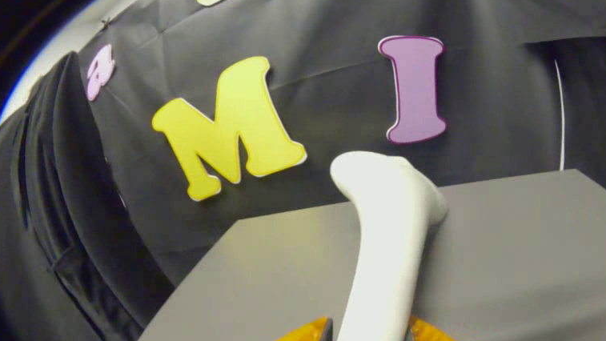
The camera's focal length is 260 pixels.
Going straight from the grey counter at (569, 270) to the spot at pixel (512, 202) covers 0.120m.
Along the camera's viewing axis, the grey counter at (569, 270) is 0.084m out.
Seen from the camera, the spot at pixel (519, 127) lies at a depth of 0.398m.
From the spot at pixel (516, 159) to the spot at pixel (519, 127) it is 0.090m.
